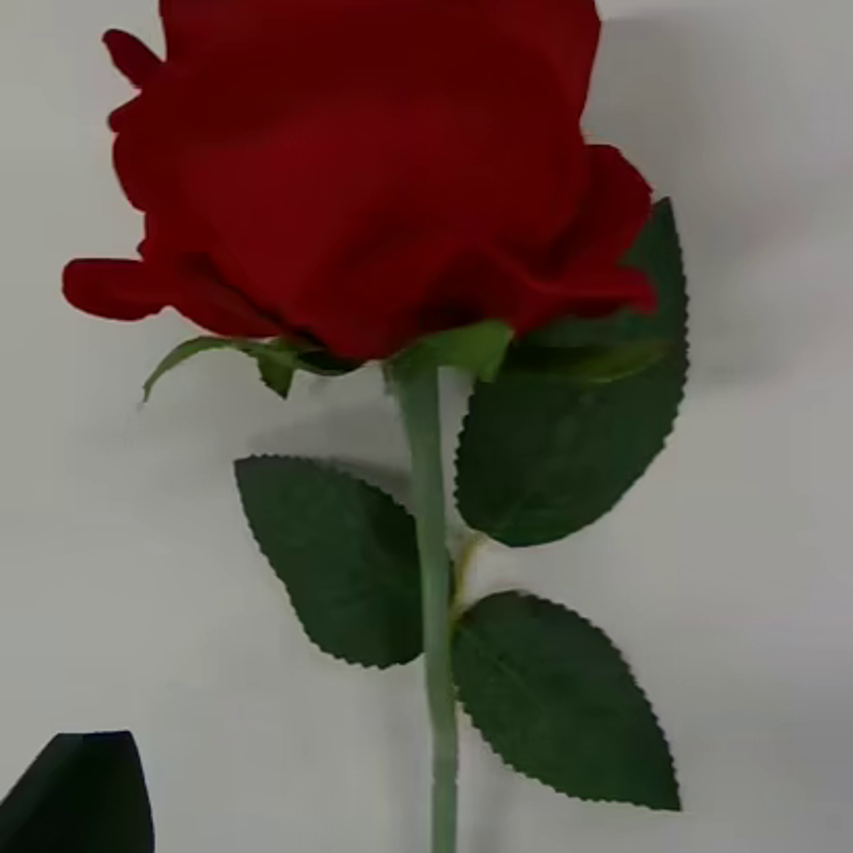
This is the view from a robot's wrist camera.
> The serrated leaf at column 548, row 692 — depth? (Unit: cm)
16.7 centimeters
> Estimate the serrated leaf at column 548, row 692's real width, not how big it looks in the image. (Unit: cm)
3.2 centimeters
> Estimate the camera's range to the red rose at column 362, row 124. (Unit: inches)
3.9 inches
